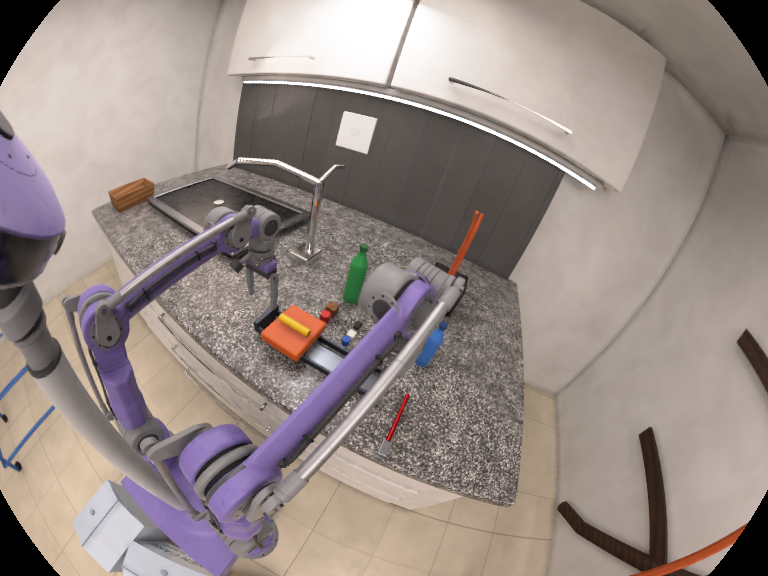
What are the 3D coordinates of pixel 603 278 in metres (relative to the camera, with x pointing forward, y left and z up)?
(1.494, -1.667, 0.072)

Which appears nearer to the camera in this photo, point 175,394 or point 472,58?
point 472,58

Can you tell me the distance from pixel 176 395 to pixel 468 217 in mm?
2302

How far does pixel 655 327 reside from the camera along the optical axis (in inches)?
46.05

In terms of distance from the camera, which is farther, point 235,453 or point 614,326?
point 614,326

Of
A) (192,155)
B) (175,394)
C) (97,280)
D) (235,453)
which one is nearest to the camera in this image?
(235,453)

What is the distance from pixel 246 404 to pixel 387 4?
95.21 inches

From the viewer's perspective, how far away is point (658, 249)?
3.847 feet

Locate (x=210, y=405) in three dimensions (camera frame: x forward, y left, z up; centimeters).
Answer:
(130.8, 111.8, -75.7)

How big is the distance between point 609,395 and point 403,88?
2.648 meters

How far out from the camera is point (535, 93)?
3.256ft

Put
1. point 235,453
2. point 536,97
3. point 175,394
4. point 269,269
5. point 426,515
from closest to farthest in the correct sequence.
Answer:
1. point 235,453
2. point 269,269
3. point 536,97
4. point 426,515
5. point 175,394

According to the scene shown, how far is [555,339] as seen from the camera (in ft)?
6.214

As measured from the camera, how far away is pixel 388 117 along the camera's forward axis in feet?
4.850

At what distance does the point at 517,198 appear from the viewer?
1.440m

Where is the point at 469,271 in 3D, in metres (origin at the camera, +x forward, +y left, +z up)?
(1.656, -0.562, 0.109)

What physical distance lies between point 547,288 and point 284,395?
1890 mm

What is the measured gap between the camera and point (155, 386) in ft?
3.978

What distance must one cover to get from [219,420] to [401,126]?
87.11 inches

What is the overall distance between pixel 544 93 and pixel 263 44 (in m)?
2.097

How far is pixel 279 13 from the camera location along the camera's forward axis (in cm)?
111.1

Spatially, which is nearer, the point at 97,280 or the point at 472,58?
the point at 472,58

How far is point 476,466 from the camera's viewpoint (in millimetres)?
658
